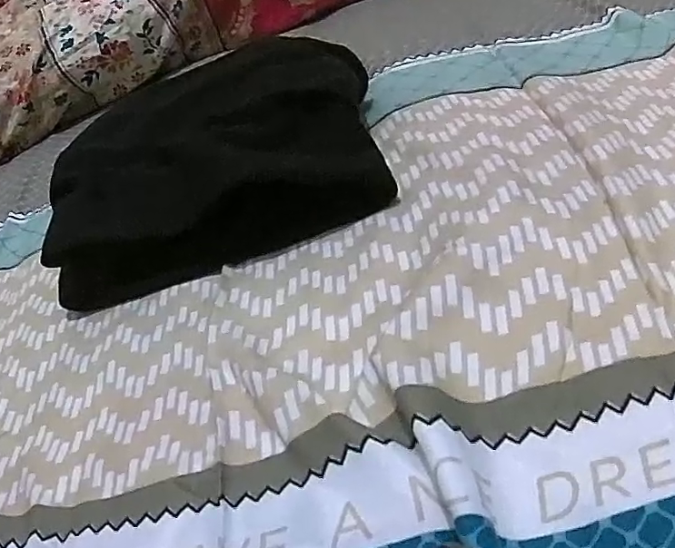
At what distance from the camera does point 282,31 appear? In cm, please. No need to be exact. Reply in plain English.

Close to 71 centimeters.

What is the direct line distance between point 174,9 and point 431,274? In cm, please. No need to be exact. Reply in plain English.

It comes to 51 centimeters.

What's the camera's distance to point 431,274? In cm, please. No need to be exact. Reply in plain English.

It's roughly 30 centimeters from the lens.

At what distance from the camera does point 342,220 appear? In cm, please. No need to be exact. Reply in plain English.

Maybe 38 centimeters.

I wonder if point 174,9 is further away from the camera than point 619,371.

yep

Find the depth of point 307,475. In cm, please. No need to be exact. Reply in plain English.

I'd say 24 centimeters.

